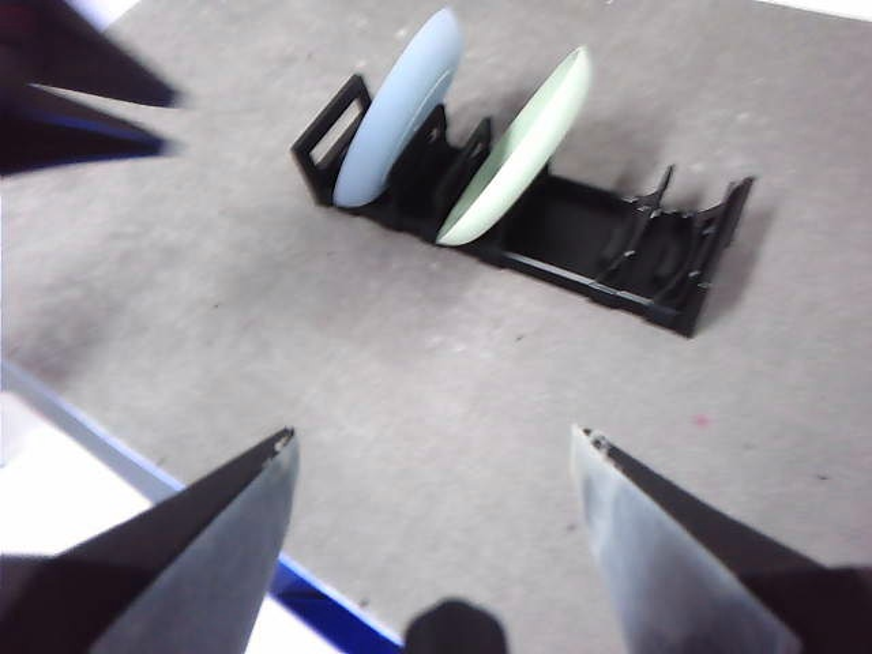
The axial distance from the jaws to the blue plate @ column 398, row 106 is 15.4 in.
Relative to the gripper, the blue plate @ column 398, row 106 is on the left.
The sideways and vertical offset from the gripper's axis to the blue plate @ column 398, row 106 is 1.4 in to the left and 2.3 in up.
